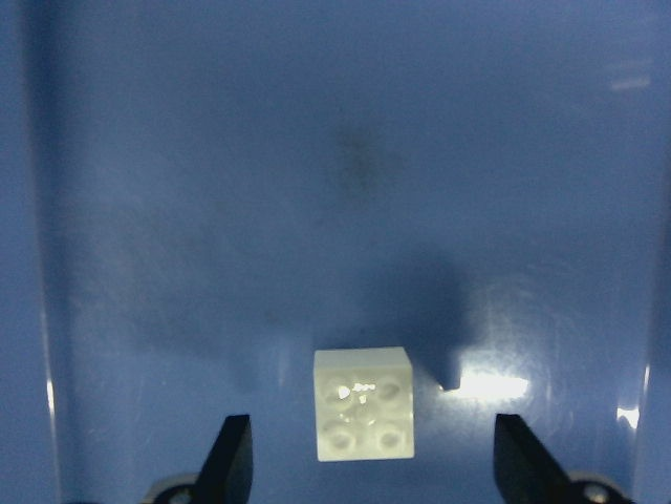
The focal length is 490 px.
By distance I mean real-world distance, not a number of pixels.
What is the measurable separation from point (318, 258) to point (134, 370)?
0.080m

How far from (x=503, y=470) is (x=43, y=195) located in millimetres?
175

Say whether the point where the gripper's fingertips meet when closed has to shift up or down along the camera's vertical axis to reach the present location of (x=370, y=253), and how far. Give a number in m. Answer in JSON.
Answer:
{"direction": "up", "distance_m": 0.058}

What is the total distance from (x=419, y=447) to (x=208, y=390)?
0.274 ft

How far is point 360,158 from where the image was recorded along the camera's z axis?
0.558 ft

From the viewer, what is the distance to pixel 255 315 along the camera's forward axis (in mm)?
178

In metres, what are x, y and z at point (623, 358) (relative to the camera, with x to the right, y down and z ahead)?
(0.106, 0.039, 0.181)

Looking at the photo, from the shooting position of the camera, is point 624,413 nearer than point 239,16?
No

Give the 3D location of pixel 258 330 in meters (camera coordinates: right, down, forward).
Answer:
(-0.029, 0.028, 0.179)

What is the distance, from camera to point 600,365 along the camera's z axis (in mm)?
181

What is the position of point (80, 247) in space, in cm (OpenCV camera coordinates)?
(-9.3, -0.2, 17.4)

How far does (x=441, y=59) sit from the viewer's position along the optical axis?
6.52 inches

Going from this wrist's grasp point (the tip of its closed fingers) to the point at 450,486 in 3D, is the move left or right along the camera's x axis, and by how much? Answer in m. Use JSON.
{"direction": "right", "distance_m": 0.031}

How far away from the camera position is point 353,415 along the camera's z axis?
0.163m

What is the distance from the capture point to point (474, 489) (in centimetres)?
18.9

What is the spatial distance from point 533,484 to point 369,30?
0.144 m

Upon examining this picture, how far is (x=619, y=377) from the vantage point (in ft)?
0.597

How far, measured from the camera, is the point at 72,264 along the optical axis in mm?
175

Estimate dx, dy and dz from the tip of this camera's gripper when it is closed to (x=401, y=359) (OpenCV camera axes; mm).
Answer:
(9, -22, 5)

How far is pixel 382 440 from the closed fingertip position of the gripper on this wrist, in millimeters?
7

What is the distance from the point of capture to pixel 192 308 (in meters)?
0.178

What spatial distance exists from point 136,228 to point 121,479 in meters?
0.098

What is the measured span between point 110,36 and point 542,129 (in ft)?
0.496
